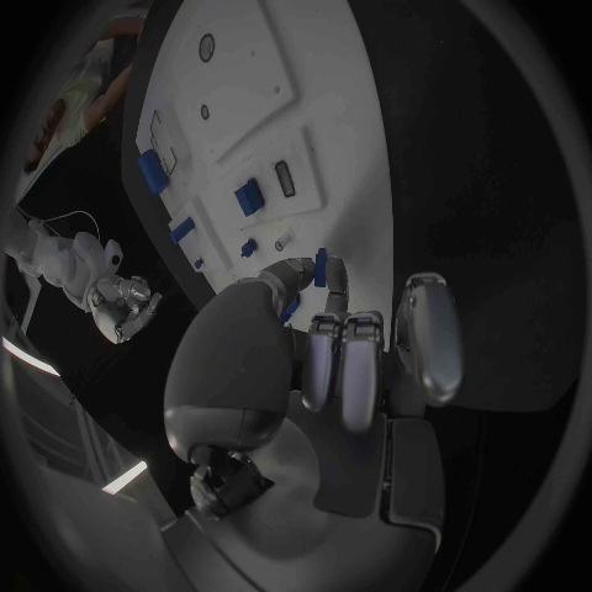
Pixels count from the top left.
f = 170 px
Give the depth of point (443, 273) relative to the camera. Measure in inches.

I'd say 4.3 in.

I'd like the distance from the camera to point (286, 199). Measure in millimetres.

Roughly 132 mm.

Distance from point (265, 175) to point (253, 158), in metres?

It comes to 0.017 m.

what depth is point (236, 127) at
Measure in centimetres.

Estimated at 10.7 cm.

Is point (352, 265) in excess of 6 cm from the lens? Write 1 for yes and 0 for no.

1

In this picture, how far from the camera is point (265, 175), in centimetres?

Point (265, 175) sits about 12.7 cm away.

